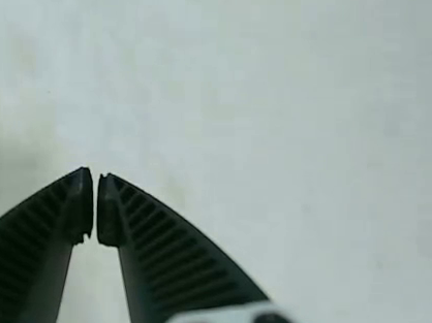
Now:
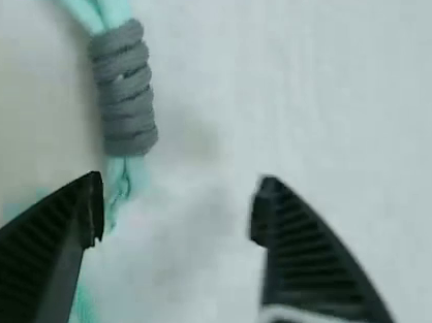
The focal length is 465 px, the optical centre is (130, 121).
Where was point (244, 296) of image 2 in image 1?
[81, 133]
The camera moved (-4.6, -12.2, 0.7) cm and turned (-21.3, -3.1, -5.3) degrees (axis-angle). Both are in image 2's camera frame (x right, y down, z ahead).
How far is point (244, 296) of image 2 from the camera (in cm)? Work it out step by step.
In image 1: (81, 133)
Lens distortion: small
With the camera's turn undone = (81, 133) rotated by (21.3, 3.1, 5.3) degrees = (112, -50)
Parallax in y = -50 - 296 = -346 px
Pixels from centre = -50 - 121 = -171 px
Depth = (focal length × move down - pixels from centre × move ahead) / parallax = (465 × (-12.2) - (-171) × 0.7) / (-346) = (-5673 - (-119.7)) / (-346) = -5553.3 / (-346) = 16.1 cm
